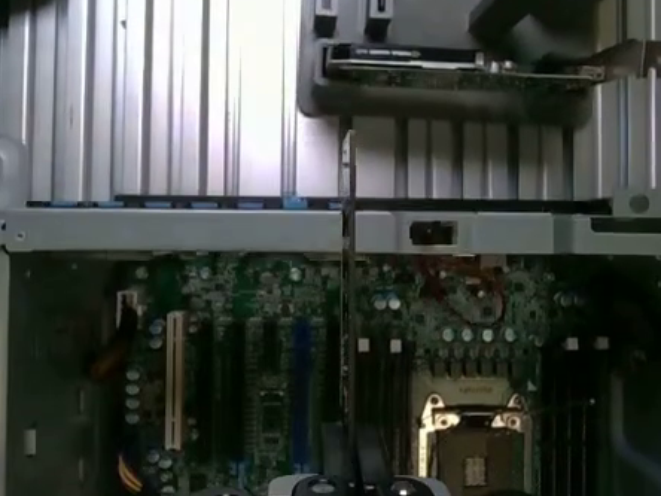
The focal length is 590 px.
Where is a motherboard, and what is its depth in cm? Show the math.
Pixel: (232, 388)
Edge pixels: (122, 378), (536, 381)
Span in the image = √((536 - 122)² + (381 - 378)²) = 414 px
Real span ≈ 27.4 cm
Distance = focal length · real span / span in the image = 590 · 27.4 / 414 = 39.0 cm
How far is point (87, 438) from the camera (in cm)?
33.6
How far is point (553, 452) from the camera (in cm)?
39.0
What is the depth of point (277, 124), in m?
0.412
